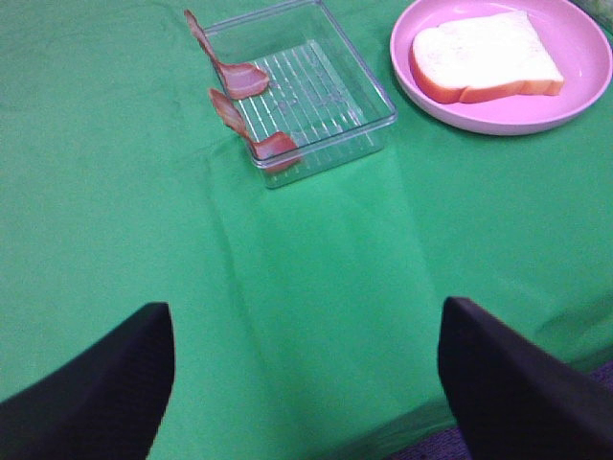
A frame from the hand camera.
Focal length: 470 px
<question>In inches, what are the coordinates of the bacon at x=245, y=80 in a camera-aligned frame (x right, y down, z forward) whose origin is the gripper's fingertip point?</question>
<answer>(-2.5, -6.6, 15.1)</answer>
<question>Please provide the x, y, z coordinates, in inches, of the white bread slice in a frame centered at the closed fingertips of the gripper and aligned with the camera (x right, y down, z forward).</question>
<answer>(6.5, -7.0, 13.7)</answer>
